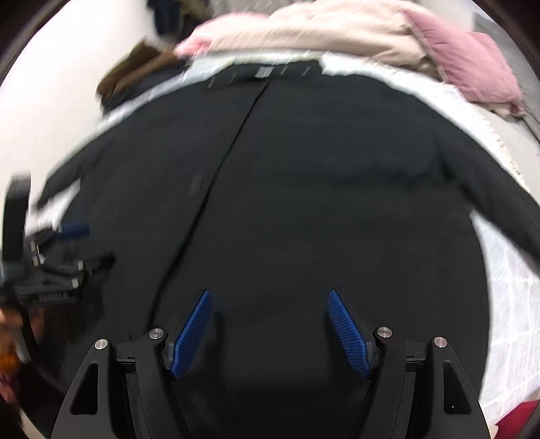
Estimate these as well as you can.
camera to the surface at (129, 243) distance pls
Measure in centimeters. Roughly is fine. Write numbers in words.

Seventeen centimetres

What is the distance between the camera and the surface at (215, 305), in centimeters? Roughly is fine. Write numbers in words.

Fourteen centimetres

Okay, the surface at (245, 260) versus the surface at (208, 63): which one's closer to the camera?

The surface at (245, 260)

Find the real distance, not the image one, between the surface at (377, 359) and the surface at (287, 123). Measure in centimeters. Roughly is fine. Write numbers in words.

Twenty-four centimetres

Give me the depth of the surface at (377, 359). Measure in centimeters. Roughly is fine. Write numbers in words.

Six centimetres

